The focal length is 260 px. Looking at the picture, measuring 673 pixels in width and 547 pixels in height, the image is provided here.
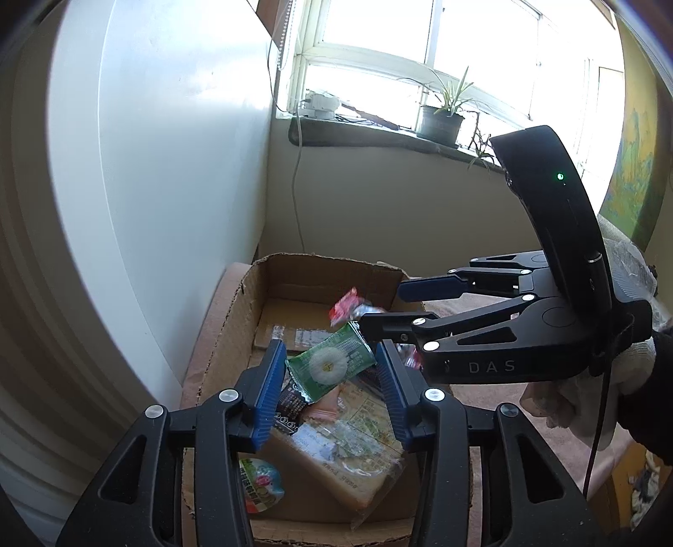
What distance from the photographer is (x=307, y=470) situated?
0.131 m

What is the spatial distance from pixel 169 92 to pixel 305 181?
0.582 m

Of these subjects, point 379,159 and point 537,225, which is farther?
point 379,159

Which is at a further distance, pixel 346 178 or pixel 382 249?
pixel 382 249

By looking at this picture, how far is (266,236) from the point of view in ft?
2.555

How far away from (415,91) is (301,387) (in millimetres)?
1585

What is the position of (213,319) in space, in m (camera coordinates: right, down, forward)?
(-0.139, 0.047, 0.281)

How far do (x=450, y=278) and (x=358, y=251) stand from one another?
2.130ft

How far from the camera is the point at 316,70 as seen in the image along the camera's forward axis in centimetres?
105.1

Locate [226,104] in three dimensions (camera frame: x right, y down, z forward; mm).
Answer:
(-130, -217, 249)

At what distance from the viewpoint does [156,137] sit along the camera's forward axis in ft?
0.423

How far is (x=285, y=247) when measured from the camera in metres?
0.799

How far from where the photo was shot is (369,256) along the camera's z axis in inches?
32.69

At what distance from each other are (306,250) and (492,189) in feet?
2.207

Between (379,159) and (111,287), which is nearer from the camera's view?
(111,287)

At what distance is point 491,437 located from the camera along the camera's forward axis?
60mm

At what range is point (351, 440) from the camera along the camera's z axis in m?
0.151

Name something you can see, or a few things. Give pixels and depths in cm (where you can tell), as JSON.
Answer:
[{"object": "large clear-wrapped biscuit pack", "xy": [353, 455]}, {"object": "white flower", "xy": [332, 366], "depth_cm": 11.7}, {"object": "open cardboard box", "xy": [236, 320], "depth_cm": 21.3}, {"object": "round colourful sweet", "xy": [261, 484], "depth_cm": 12.6}, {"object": "dark snack", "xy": [290, 402], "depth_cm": 16.1}]
